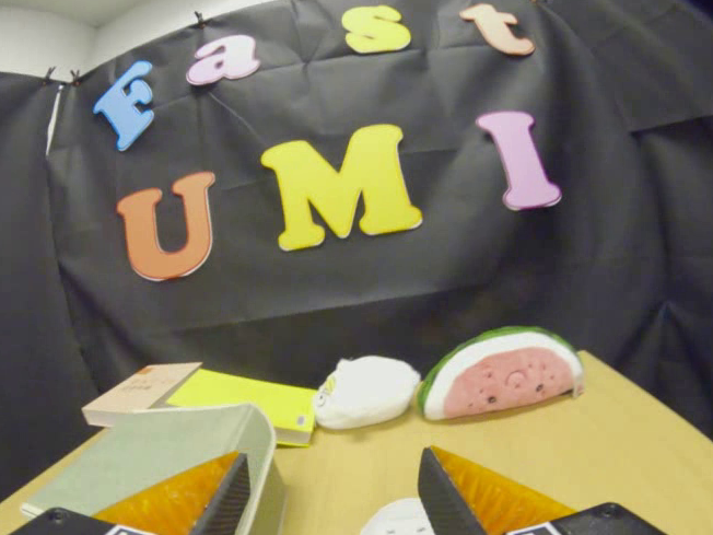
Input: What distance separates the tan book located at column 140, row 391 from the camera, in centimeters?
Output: about 59.0 centimeters
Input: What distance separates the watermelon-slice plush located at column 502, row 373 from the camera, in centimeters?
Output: about 51.2 centimeters
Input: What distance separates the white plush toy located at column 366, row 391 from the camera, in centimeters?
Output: about 55.8 centimeters
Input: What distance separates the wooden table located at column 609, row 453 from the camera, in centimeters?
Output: about 32.5 centimeters
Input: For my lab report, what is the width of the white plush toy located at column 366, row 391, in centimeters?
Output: about 18.8 centimeters
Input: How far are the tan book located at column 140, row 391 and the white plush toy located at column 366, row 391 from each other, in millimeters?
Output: about 430 millimeters
